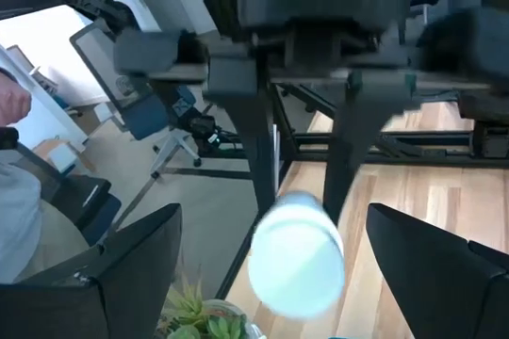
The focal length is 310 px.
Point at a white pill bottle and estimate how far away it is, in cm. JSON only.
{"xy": [297, 252], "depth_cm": 11.3}
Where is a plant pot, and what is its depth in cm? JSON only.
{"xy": [218, 306], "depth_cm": 36.1}
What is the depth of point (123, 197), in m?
2.372
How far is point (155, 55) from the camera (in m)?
0.136
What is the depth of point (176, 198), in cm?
214.7
